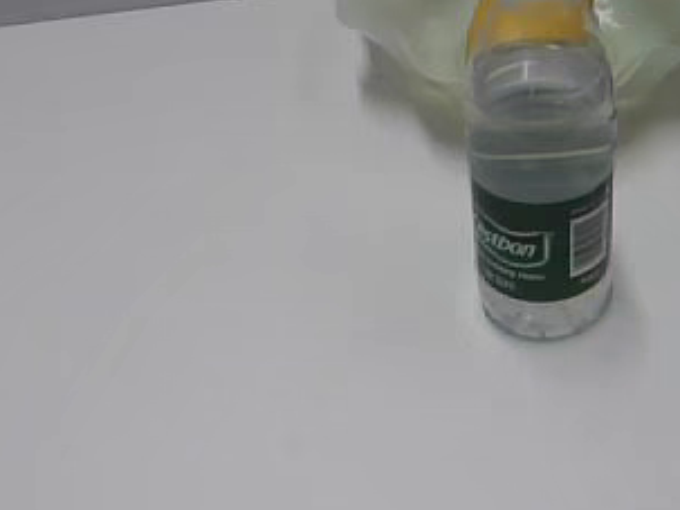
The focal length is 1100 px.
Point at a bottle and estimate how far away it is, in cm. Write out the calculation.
Pixel: (544, 111)
Opposite edges: (470, 122), (613, 122)
Size in pixels = 613 - 470 = 143 px
Actual size: about 5.4 cm
Depth = focal length * actual size / size in pixels = 1100 * 5.4 / 143 = 41.5 cm
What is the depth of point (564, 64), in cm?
39.5
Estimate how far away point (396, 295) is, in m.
0.503
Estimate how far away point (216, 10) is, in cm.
67.1
